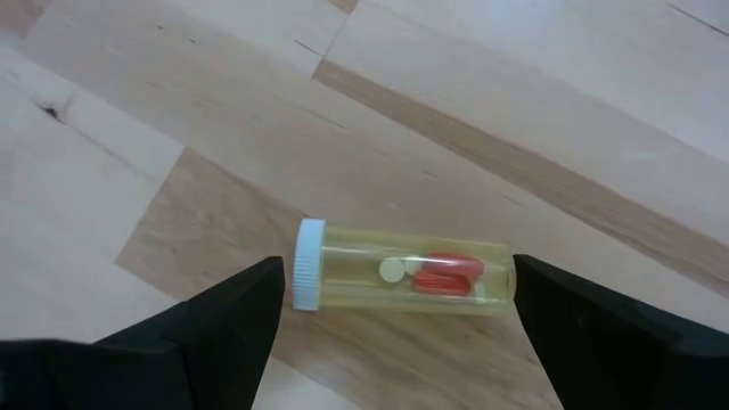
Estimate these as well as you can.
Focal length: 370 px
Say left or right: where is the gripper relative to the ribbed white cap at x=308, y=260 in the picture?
right

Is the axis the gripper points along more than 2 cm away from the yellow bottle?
no

